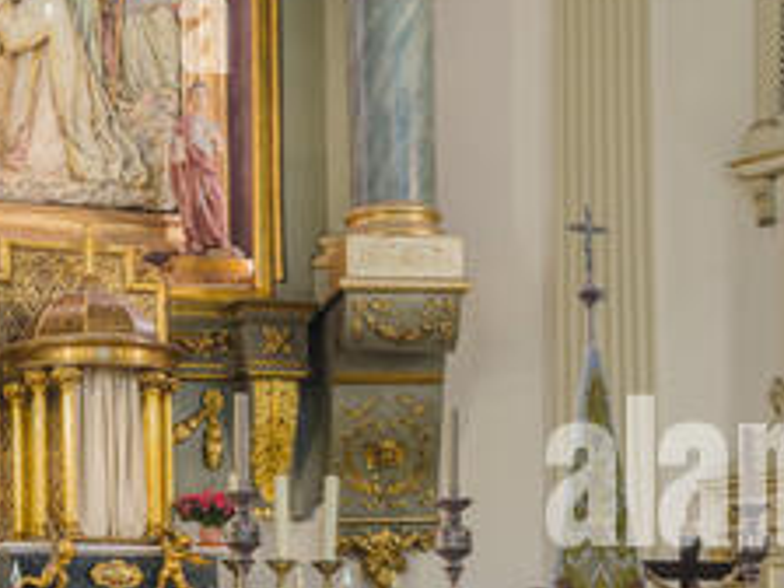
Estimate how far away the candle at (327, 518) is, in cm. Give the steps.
Edge pixels: (327, 476), (326, 562)
Real size ≈ 33.3 cm
Size in the image = √((327 − 326)² + (562 − 476)²) = 86 px
Focal length ≈ 2570 px
Depth = focal length × real size ÷ size in the image = 2570 × 33.3 ÷ 86 = 995.1 cm
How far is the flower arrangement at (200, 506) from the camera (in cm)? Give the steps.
Edge pixels: (172, 509), (234, 509)
Real size ≈ 29.8 cm
Size in the image = 234 − 172 = 62 px
Depth = focal length × real size ÷ size in the image = 2570 × 29.8 ÷ 62 = 1235.3 cm
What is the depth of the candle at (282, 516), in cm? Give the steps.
Edge pixels: (281, 474), (283, 560)
Real size ≈ 31.2 cm
Size in the image = √((283 − 281)² + (560 − 474)²) = 86 px
Depth = focal length × real size ÷ size in the image = 2570 × 31.2 ÷ 86 = 932.4 cm
